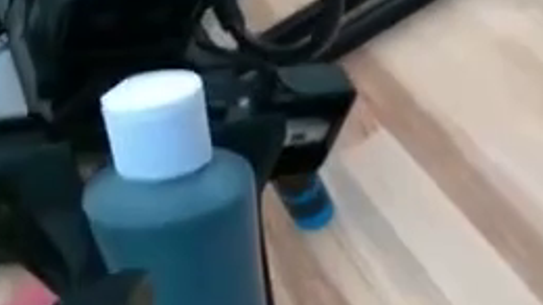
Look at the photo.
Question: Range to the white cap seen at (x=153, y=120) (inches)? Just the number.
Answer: 6.8

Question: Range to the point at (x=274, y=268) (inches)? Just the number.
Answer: 19.3

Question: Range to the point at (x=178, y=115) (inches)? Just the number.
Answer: 6.9

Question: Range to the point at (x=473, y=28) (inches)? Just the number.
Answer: 22.9

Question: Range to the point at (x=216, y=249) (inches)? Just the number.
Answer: 7.1

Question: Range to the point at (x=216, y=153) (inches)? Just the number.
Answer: 7.5

